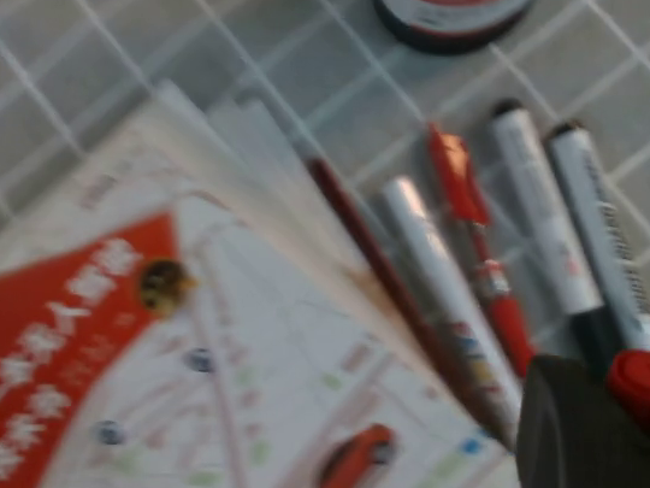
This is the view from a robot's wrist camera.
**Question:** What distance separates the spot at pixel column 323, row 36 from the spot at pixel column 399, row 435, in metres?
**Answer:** approximately 0.194 m

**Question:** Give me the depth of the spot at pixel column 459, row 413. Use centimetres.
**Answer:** approximately 31.3 cm

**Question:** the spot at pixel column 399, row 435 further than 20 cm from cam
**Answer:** yes

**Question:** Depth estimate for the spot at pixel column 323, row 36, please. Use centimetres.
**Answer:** approximately 36.3 cm

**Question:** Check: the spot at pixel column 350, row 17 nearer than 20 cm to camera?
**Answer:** no

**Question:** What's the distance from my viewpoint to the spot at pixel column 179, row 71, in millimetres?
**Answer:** approximately 370 mm

